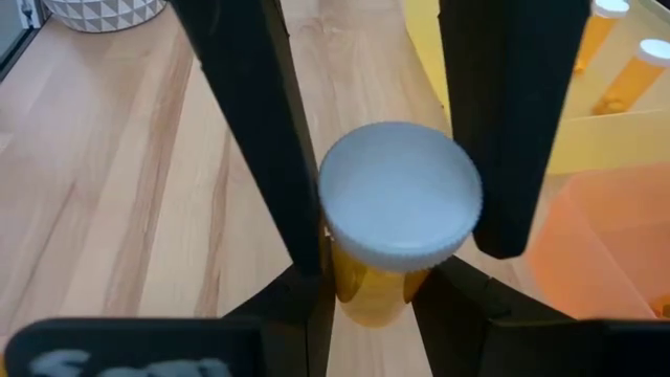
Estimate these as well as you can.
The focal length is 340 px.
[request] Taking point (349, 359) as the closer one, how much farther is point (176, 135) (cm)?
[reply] about 10.1 cm
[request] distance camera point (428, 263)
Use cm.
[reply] about 5.4 cm
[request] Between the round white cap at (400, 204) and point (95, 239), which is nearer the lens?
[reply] the round white cap at (400, 204)
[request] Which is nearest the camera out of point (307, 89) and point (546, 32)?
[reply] point (546, 32)
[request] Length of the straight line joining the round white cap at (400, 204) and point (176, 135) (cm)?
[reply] about 28.0 cm
